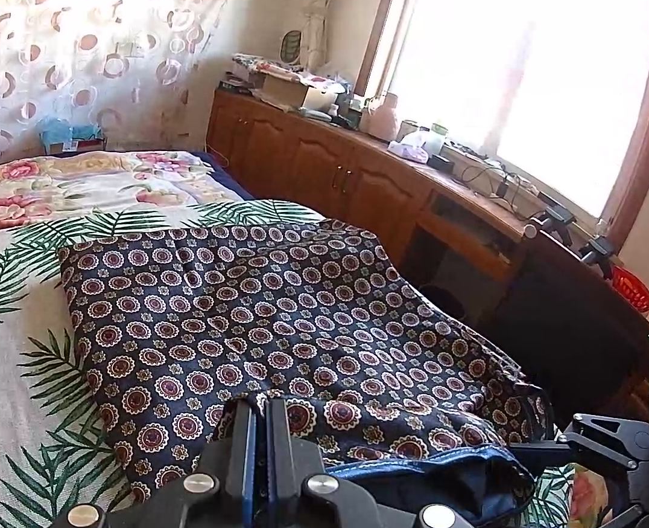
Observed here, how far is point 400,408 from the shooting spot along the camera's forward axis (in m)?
0.204

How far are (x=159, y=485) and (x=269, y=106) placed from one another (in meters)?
1.745

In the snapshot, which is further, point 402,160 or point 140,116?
point 140,116

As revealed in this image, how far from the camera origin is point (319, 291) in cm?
28.9

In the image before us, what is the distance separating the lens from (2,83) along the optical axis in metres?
1.054

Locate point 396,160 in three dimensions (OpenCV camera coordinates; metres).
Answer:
(0.265, -0.371, 1.296)

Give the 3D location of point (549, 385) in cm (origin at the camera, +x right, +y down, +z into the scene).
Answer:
(55.7, 25.9, 75.0)

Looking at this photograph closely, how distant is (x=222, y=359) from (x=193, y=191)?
0.927m

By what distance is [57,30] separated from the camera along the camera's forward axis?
1.120 metres

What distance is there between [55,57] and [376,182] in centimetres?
153.3

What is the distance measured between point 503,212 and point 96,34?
1864 millimetres

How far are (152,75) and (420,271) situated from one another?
1.557 m

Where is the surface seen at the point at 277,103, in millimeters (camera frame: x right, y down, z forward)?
(-191, -762, 1640)

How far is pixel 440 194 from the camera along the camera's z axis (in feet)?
3.984

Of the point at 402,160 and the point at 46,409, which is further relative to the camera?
the point at 402,160

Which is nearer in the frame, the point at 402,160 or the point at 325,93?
the point at 402,160

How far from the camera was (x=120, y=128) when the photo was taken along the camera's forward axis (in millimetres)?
1601

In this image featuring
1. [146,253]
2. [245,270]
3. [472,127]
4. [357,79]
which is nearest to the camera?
[146,253]

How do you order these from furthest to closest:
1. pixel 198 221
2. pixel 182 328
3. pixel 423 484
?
pixel 198 221 > pixel 182 328 > pixel 423 484

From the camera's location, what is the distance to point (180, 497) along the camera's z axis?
0.062m

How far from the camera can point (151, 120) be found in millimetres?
1699

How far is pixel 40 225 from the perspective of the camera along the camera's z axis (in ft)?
0.876

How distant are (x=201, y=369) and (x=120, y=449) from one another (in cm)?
6.3
